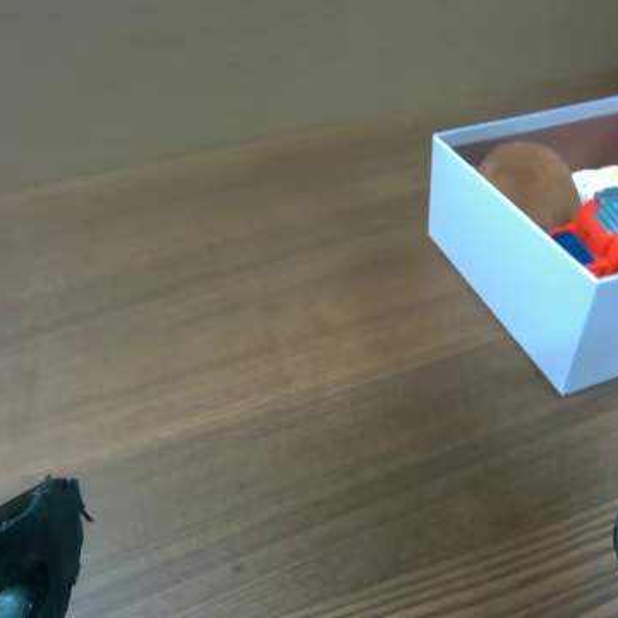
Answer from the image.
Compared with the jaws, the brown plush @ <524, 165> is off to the right.
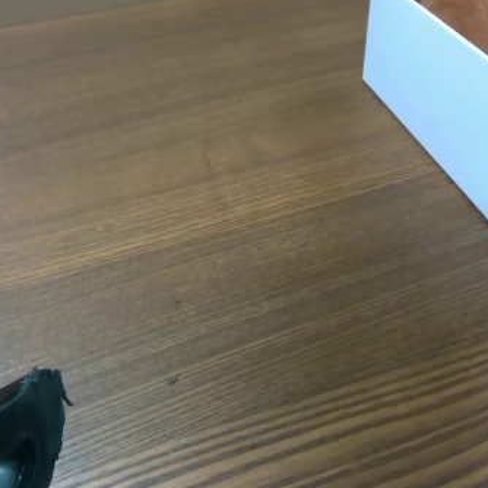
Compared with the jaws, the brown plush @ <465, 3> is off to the right.
